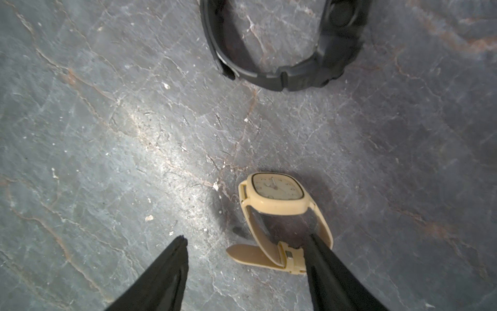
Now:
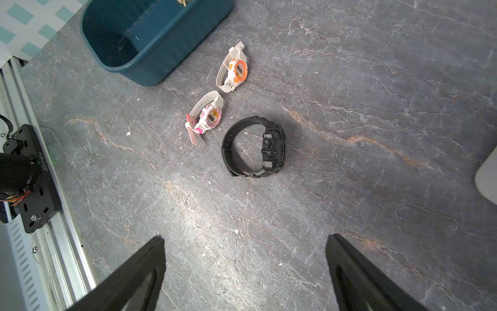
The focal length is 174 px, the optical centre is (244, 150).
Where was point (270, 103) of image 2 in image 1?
out of view
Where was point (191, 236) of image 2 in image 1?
[125, 184]
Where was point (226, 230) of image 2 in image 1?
[195, 182]
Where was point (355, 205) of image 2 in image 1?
[437, 170]
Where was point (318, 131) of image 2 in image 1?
[422, 11]
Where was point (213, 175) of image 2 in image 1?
[175, 71]
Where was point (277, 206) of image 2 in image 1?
[301, 154]
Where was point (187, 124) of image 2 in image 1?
out of view
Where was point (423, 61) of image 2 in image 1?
out of view
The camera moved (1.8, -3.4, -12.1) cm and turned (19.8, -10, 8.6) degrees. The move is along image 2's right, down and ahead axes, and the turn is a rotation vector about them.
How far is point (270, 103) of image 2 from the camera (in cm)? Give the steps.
Match in image 1: out of view, so can't triangulate
Depth by eye: about 25.3 cm
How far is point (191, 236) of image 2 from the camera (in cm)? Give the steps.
Match in image 1: (125, 184)
Lens distortion: small, but non-square pixels can throw off triangulation
Depth by eye: about 24.2 cm
